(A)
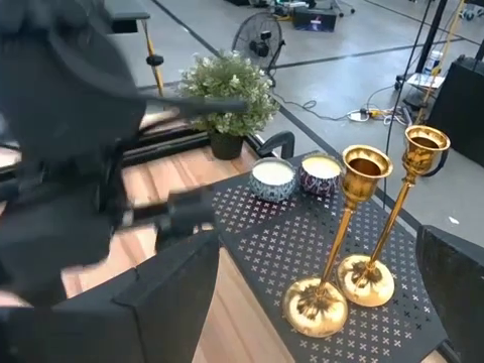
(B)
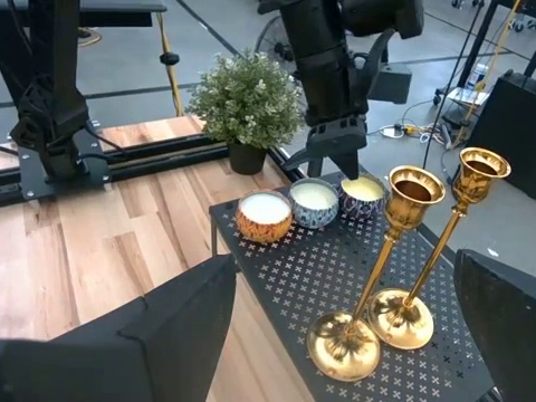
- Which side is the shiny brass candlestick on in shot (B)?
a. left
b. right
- b
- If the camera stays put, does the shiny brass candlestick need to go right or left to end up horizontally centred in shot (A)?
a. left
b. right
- a
